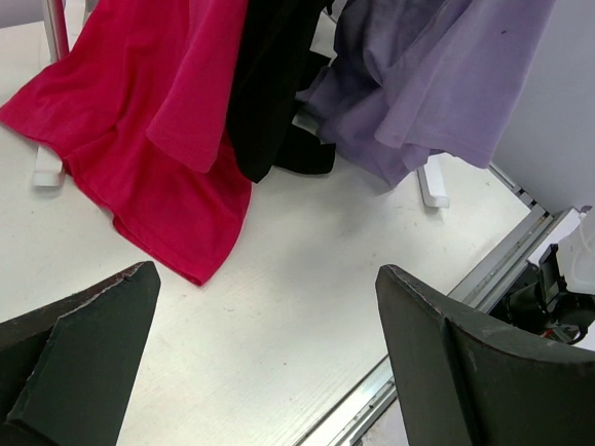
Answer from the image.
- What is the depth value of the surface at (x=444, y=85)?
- roughly 380 millimetres
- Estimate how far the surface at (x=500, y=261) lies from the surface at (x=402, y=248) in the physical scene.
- roughly 175 millimetres
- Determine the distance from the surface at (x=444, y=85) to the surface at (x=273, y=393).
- roughly 358 millimetres
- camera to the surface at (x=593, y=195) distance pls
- roughly 727 millimetres
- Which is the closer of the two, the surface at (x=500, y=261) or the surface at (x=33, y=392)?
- the surface at (x=33, y=392)
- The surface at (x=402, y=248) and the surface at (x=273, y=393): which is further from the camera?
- the surface at (x=402, y=248)
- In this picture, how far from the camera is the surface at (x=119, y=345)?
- roughly 116 millimetres
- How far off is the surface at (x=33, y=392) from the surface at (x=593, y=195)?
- roughly 872 millimetres
